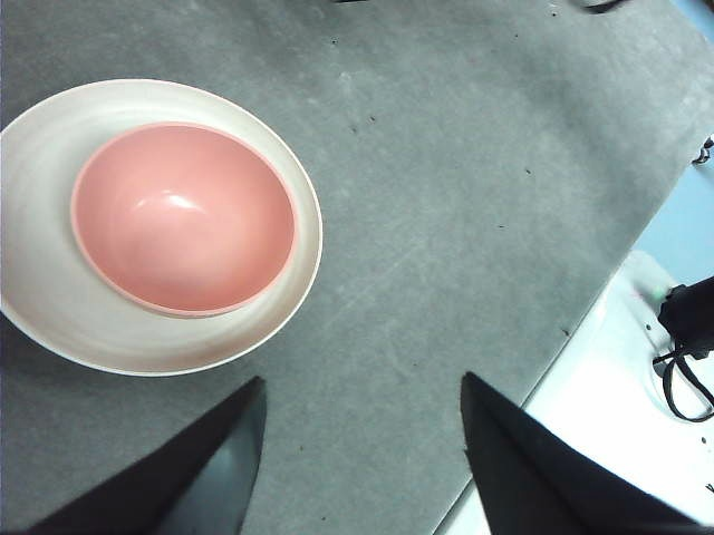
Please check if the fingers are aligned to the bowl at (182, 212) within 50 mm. no
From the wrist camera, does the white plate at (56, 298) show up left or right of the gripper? left
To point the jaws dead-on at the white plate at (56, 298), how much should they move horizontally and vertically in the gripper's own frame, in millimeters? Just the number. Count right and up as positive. (-162, -36)
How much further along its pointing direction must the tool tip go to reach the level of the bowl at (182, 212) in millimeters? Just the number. 222
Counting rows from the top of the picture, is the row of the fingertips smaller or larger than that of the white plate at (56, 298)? larger
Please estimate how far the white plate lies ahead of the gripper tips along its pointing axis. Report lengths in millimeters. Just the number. 138
